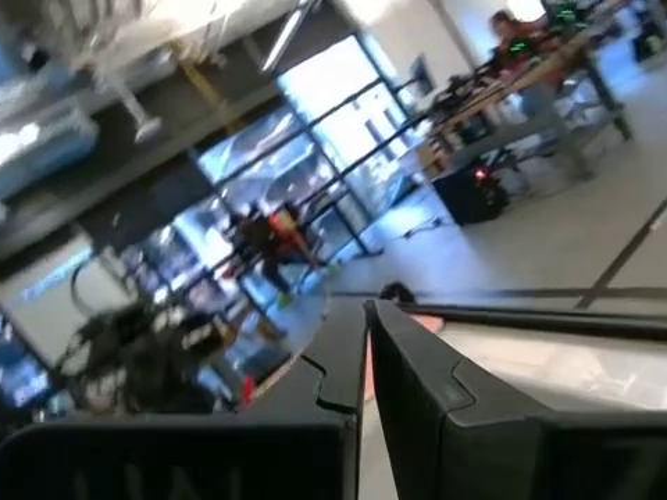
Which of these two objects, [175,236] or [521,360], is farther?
[175,236]

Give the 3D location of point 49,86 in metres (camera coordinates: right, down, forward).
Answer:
(-2.251, -1.293, 3.527)

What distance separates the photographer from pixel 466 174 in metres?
3.388

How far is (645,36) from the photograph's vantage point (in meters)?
4.186

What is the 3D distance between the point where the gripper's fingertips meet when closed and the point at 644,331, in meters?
0.403

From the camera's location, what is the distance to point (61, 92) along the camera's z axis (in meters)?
3.645

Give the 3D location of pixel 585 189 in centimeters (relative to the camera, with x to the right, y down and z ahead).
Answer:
(158.3, -37.9, 282.4)

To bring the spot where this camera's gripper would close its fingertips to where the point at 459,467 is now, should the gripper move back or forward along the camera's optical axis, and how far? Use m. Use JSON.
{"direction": "back", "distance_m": 0.056}

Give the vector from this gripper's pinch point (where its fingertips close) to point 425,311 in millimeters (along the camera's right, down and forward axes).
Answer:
(135, 79, 602)

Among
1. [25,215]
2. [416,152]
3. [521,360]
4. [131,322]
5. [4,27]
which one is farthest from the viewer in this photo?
[416,152]

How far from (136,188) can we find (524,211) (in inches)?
130.51

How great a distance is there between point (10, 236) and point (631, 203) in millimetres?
4478

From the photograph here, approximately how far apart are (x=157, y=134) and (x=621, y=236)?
3.843 metres

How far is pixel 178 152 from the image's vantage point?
169.09 inches

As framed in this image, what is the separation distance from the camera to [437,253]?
3470 mm

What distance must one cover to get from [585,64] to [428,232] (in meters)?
1.732

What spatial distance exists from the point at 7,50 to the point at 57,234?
147.2 centimetres

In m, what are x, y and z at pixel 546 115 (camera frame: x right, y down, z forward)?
(1.484, -0.933, 3.128)

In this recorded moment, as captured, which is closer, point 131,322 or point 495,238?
point 131,322

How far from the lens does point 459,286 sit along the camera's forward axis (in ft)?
8.900

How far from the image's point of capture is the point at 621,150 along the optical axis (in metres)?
2.986

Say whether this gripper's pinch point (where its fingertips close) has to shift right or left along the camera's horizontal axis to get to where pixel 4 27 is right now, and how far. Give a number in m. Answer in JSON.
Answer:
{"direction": "left", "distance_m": 2.185}

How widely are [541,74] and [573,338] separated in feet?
9.645

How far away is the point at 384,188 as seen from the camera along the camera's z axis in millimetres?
4928

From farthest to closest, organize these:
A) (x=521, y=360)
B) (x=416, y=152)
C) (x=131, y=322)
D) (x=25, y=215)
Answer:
(x=416, y=152)
(x=25, y=215)
(x=131, y=322)
(x=521, y=360)

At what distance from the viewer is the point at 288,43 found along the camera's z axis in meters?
4.697

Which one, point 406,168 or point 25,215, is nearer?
point 25,215
